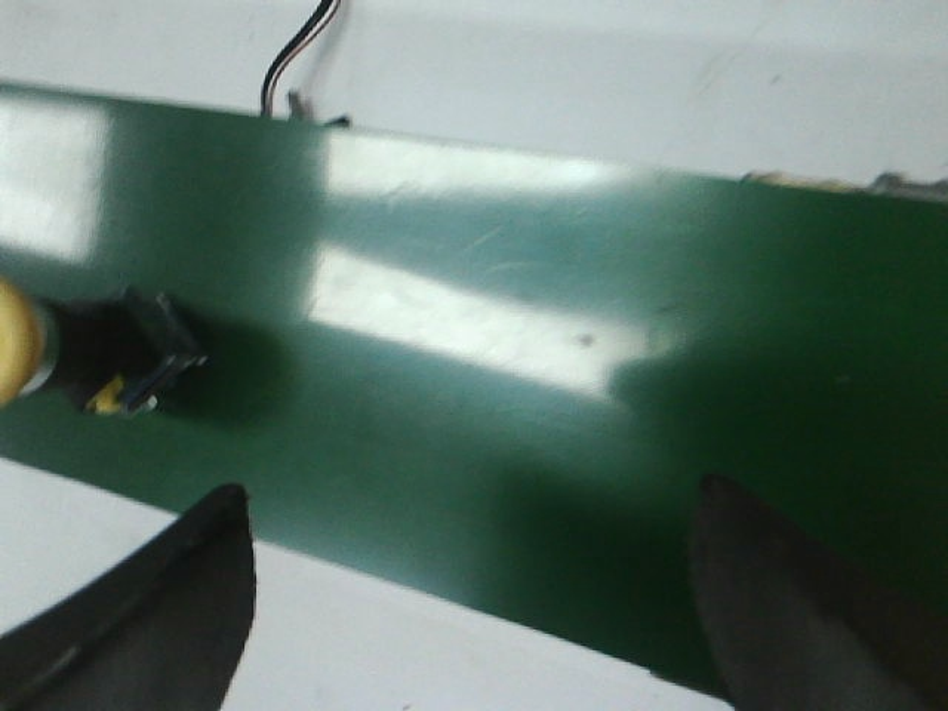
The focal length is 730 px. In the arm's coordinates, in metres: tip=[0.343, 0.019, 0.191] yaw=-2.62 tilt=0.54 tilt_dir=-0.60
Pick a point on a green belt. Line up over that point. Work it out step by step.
Green belt: at (489, 372)
Going straight down, the gripper lands at: (575, 484)
Gap right in the picture ~ -0.025 m
Gap up in the picture ~ 0.035 m
Picture right, in the arm's axes = (cos(yaw), sin(yaw)) = (cos(-2.62), sin(-2.62)) = (-0.867, -0.498)
Picture up, in the arm's axes = (-sin(yaw), cos(yaw)) = (0.498, -0.867)
Move = gap right * picture right + gap up * picture up = -0.025 * (-0.867, -0.498) + 0.035 * (0.498, -0.867) = (0.039, -0.018) m
Target = tip + move = (0.343, 0.019) + (0.039, -0.018) = (0.382, 0.001) m
Length of the move = sqrt(0.039**2 + (-0.018)**2) = 0.043 m
Lined up before moving (within 0.02 m)? 0.043 >= 0.02, so no
